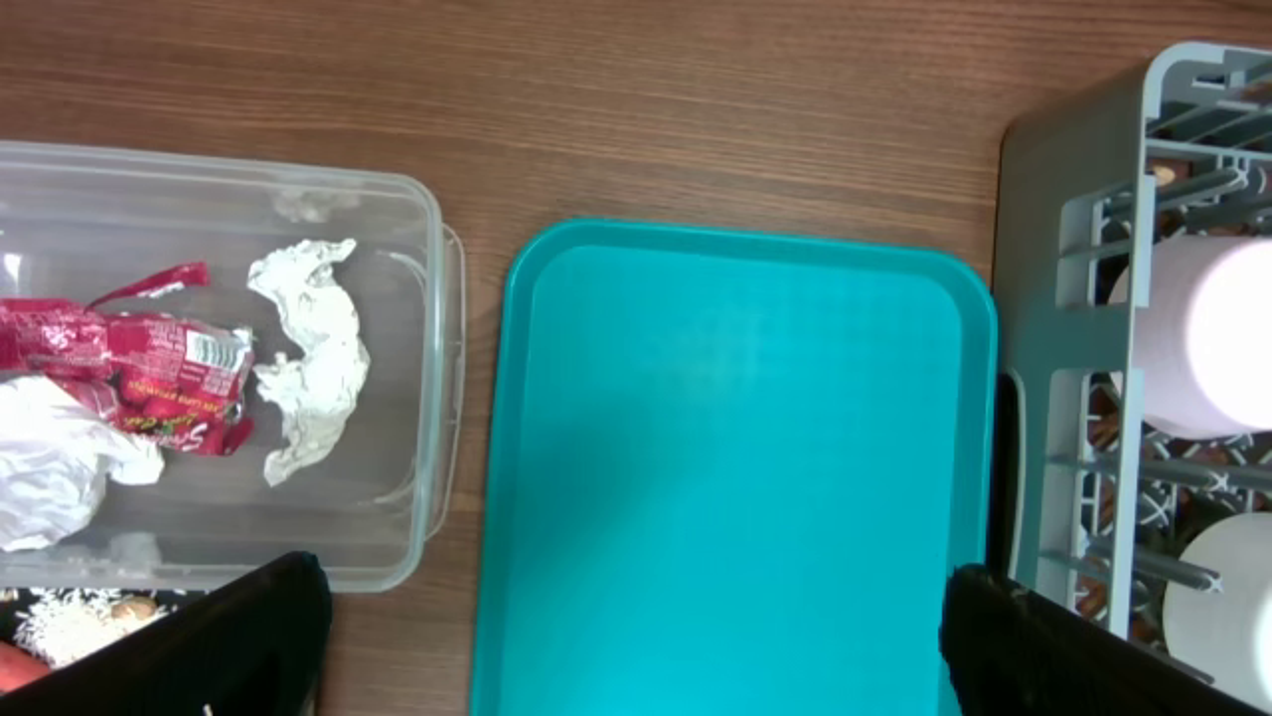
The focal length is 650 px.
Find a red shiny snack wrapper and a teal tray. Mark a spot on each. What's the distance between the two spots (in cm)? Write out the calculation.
Red shiny snack wrapper: at (152, 368), depth: about 34.9 cm
Teal tray: at (740, 486), depth: about 39.9 cm
Offset across the image: about 33.6 cm
Depth offset = 39.9 - 34.9 = 5.0 cm
Straight-line distance = sqrt(offset across the image^2 + depth offset^2) = sqrt(33.6^2 + 5.0^2) = 34.0 cm
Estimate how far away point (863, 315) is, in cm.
40.8
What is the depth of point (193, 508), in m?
0.369
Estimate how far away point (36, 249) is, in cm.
36.4
